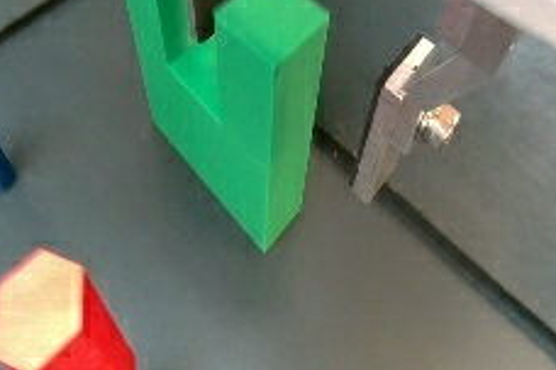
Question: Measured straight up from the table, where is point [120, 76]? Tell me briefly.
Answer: It's 0 mm up.

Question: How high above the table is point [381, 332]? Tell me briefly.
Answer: It's 0 mm up.

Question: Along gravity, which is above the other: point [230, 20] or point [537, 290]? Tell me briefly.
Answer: Point [230, 20] is higher.

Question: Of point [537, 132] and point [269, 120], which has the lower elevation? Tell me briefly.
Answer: It's point [537, 132].

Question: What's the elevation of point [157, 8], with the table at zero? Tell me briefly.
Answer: Its height is 81 mm.

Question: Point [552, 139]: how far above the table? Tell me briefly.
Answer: It's 50 mm up.

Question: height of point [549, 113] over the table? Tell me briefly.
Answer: It's 55 mm up.

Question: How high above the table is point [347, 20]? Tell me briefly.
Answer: It's 44 mm up.

